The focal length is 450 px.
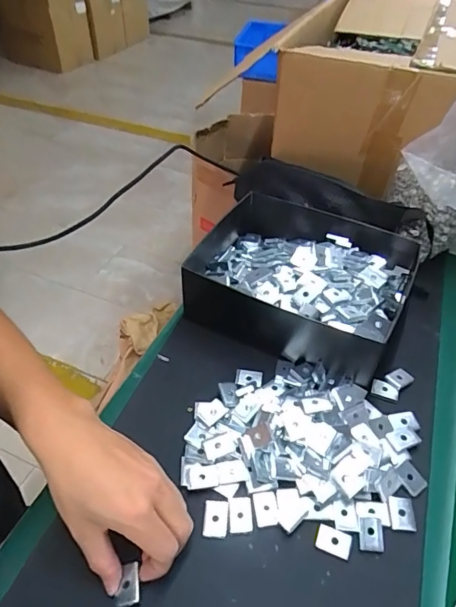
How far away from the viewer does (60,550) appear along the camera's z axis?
1.192 feet

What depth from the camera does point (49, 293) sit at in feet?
5.506

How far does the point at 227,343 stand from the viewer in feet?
1.762

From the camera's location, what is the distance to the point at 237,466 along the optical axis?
42.0cm

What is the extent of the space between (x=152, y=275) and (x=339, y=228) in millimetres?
1258

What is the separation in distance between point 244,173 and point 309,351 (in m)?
0.356

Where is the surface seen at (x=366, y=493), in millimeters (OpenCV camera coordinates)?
(124, 170, 405)

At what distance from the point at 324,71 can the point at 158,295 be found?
1132 mm

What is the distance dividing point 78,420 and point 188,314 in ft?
0.739

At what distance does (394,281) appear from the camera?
1.809 feet

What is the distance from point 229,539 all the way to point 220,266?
0.949 ft

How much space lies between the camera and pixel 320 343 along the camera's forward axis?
1.561 ft

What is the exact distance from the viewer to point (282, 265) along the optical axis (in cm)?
54.1

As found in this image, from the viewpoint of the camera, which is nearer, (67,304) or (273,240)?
(273,240)

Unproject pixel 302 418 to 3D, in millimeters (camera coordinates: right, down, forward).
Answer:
(71, 111, 437)

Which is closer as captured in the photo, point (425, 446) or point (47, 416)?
point (47, 416)

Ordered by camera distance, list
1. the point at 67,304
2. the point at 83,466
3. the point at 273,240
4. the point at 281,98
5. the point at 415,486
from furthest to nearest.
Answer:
the point at 67,304
the point at 281,98
the point at 273,240
the point at 415,486
the point at 83,466

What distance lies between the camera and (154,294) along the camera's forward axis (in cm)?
170.3

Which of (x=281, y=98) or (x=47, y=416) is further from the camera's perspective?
(x=281, y=98)

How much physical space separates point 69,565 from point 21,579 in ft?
0.118

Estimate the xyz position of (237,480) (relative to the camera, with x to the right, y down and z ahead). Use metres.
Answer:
(0.009, 0.162, 0.416)

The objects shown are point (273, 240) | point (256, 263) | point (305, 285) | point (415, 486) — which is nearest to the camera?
point (415, 486)

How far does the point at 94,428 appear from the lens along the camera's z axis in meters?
0.361
